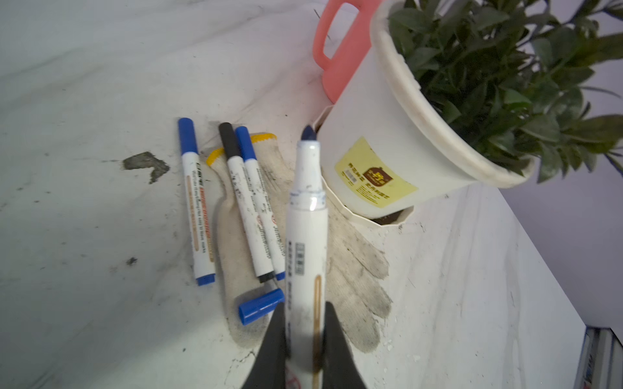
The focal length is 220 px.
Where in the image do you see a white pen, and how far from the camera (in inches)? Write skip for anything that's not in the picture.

column 305, row 236, 2.5 in

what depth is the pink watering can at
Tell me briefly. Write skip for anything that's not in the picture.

The camera is 11.6 in from the pink watering can.

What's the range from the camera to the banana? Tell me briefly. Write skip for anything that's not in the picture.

skip

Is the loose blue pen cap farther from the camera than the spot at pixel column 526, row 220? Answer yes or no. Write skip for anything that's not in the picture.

No

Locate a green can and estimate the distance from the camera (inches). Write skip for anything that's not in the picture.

skip

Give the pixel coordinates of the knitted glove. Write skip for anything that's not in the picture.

column 354, row 263

